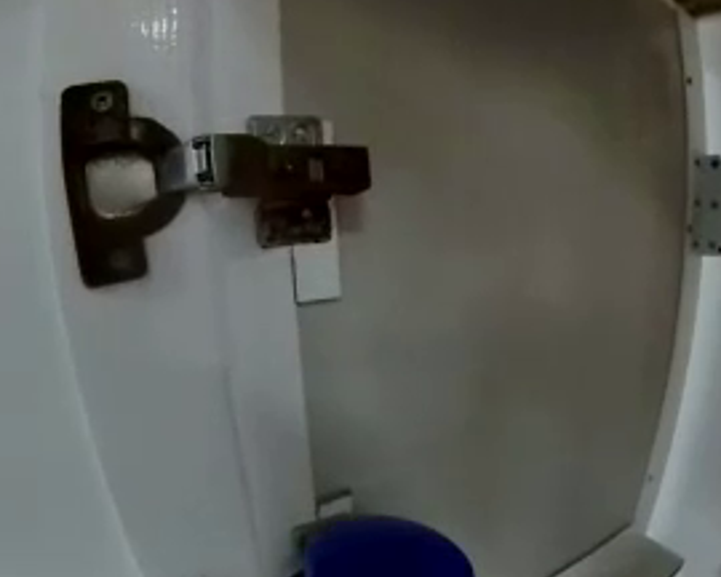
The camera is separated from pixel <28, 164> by 4.1 inches.
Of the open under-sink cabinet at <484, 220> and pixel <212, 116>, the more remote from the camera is the open under-sink cabinet at <484, 220>.
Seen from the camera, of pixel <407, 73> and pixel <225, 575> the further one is pixel <407, 73>.
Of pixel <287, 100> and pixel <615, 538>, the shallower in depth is pixel <287, 100>.
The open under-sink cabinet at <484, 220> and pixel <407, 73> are 3.2 inches apart.
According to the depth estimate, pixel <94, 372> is 4.5 inches from the camera.
